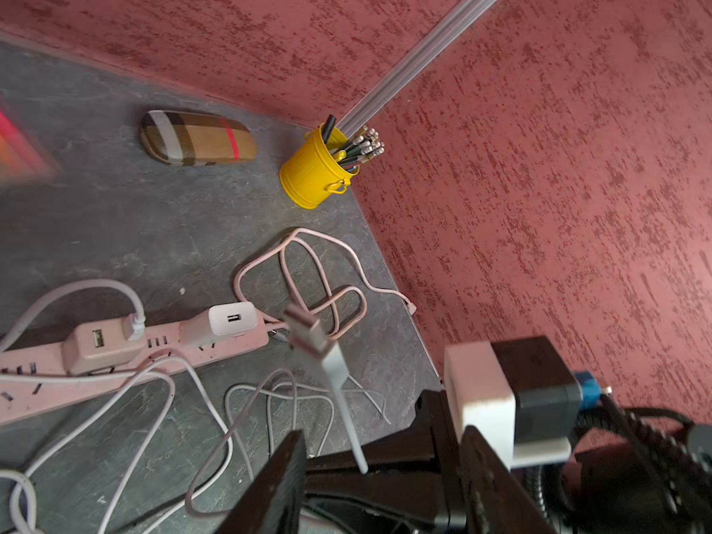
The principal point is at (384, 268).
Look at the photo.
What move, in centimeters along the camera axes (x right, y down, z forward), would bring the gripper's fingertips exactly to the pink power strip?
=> [-25.0, 3.5, 11.6]
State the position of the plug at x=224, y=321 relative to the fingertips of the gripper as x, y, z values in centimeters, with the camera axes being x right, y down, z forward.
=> [-14.6, -0.5, 18.7]
